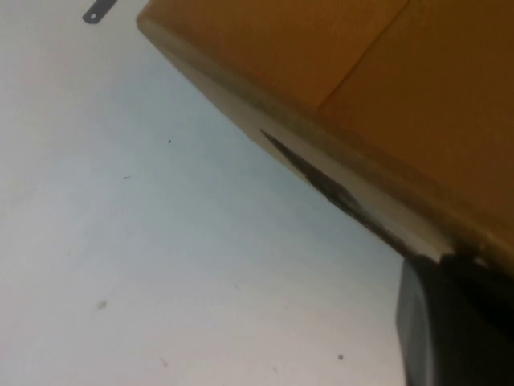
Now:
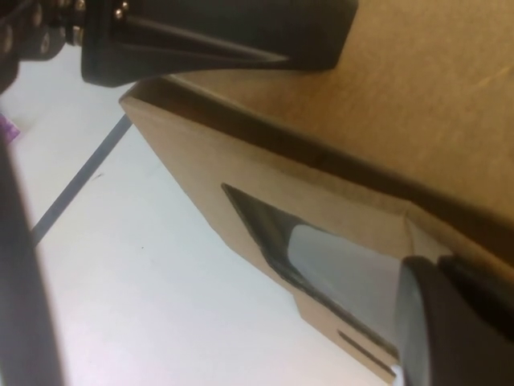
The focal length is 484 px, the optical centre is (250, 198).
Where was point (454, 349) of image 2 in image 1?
on the gripper
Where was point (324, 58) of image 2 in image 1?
out of view
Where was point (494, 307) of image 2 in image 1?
on the gripper
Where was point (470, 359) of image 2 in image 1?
on the gripper
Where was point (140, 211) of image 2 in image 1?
out of view
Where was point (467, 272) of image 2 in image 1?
on the gripper
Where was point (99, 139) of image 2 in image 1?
out of view
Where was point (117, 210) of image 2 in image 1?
out of view
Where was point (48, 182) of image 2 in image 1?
out of view
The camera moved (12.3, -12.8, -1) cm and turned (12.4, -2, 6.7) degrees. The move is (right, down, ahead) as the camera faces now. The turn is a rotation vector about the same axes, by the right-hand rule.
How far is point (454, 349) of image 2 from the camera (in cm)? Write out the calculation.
In image 1: it moves with the camera, so can't triangulate
Estimated depth: about 7.4 cm
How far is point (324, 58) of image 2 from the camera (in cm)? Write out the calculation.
In image 1: out of view, so can't triangulate
Estimated depth: about 15.0 cm
